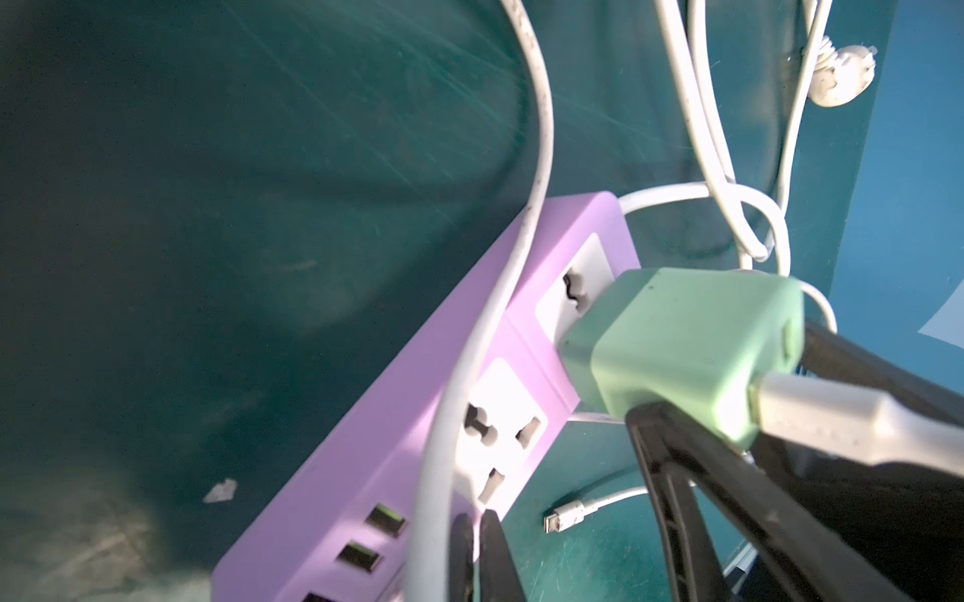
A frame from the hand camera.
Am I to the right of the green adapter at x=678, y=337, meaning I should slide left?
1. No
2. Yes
1
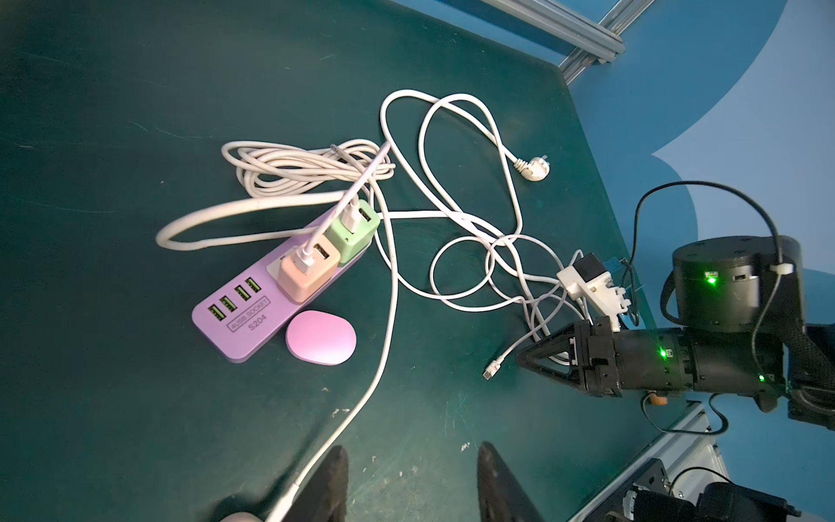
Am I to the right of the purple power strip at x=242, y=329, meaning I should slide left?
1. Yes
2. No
1
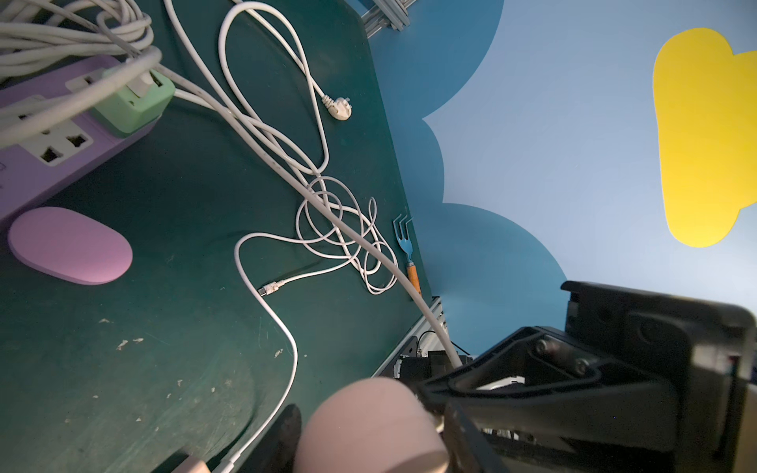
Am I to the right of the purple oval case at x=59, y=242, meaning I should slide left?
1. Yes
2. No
1
